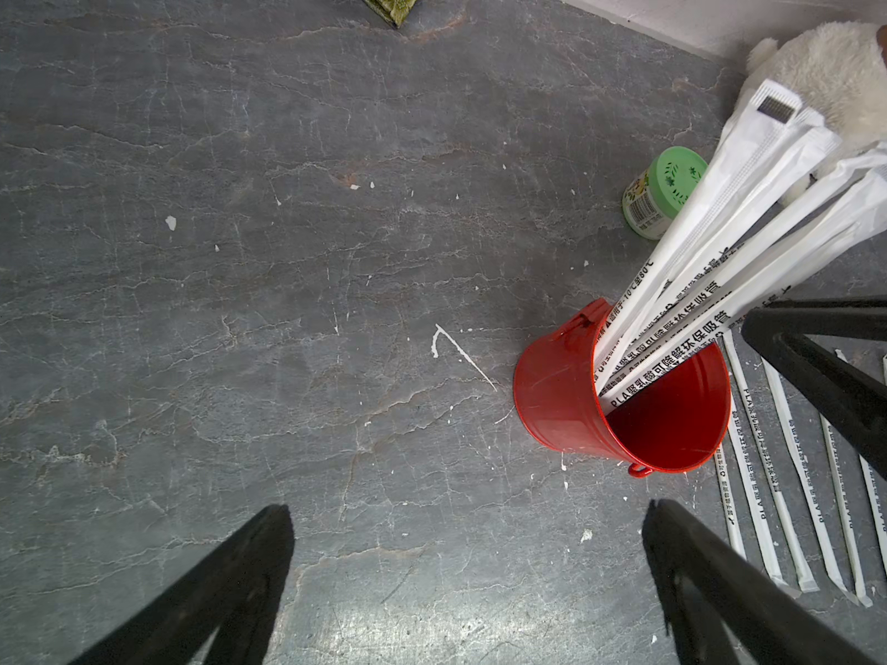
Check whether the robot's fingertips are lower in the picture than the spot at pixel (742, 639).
no

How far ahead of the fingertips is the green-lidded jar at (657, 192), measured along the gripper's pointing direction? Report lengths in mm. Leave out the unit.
280

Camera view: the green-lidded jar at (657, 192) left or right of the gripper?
right

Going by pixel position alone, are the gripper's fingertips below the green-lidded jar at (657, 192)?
yes

